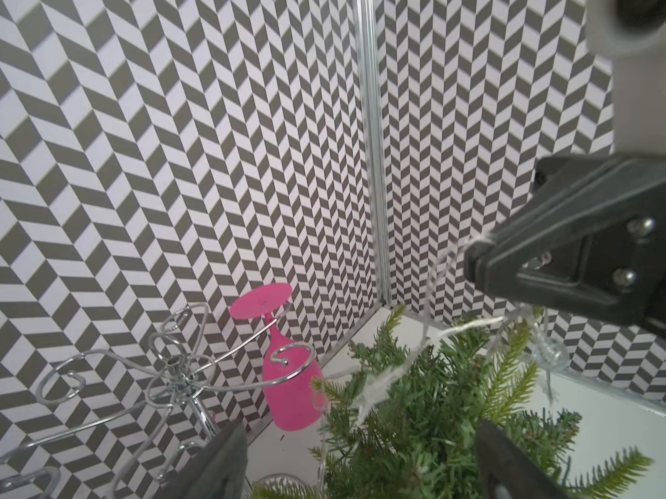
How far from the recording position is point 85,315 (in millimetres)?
338

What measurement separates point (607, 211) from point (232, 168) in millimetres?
430

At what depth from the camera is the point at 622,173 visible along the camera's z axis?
109mm

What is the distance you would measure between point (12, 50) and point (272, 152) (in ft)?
0.967

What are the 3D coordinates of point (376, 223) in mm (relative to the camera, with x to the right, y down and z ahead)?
(118, -65, 751)

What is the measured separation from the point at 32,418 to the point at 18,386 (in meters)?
0.044

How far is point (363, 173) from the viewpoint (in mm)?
681

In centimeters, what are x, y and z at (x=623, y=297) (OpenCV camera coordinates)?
(12.7, 2.0, 12.2)

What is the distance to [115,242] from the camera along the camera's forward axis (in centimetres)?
34.5

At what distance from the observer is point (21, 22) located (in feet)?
0.838

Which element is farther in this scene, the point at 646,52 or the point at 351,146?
the point at 351,146

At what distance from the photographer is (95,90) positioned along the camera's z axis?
302mm

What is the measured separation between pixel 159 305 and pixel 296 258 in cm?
25.8

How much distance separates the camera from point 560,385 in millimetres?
531

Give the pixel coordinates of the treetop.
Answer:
[421, 410]

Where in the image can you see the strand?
(456, 328)

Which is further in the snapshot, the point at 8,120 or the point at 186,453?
the point at 186,453

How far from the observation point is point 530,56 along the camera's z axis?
1.445 ft

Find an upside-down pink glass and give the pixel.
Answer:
(291, 389)

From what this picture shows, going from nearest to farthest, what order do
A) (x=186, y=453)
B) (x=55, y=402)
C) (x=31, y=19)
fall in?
(x=31, y=19) → (x=55, y=402) → (x=186, y=453)
